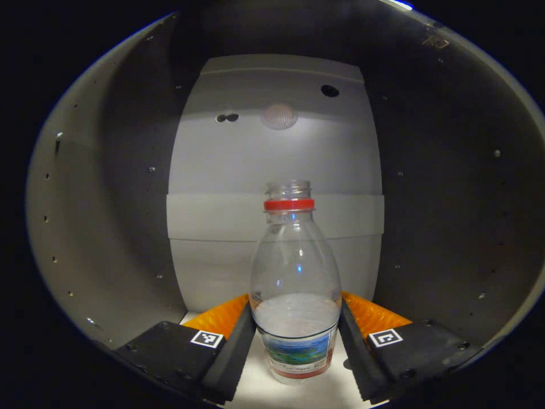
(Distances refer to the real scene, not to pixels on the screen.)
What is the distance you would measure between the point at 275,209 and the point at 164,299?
9.71 inches

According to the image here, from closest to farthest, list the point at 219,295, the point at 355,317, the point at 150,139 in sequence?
1. the point at 355,317
2. the point at 150,139
3. the point at 219,295

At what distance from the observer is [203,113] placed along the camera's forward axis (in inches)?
10.09

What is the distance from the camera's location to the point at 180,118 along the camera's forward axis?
0.256 meters

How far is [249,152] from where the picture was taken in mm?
256

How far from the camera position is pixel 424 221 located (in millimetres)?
165

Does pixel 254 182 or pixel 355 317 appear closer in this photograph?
pixel 355 317

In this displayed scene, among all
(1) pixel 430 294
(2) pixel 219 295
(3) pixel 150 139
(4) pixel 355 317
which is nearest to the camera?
(4) pixel 355 317

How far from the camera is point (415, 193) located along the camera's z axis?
0.600 ft

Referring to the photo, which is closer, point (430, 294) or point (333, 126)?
point (430, 294)

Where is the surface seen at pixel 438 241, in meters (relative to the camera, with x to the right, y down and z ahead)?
(0.187, 0.048, 0.138)

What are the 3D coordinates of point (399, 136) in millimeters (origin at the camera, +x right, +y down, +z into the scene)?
(187, -118, 205)

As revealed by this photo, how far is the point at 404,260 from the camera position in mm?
197

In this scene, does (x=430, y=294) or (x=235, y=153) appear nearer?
(x=430, y=294)

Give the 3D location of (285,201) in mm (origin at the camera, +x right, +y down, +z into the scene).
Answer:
(7, -2, 98)

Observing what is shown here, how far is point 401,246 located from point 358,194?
4.52 inches

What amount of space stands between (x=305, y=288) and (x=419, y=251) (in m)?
0.190

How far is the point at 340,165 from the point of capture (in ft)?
0.858

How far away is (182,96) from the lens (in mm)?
238

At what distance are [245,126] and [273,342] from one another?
294mm

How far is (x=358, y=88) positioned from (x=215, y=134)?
0.293m

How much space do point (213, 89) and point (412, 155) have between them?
0.348m

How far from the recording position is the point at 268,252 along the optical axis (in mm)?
98
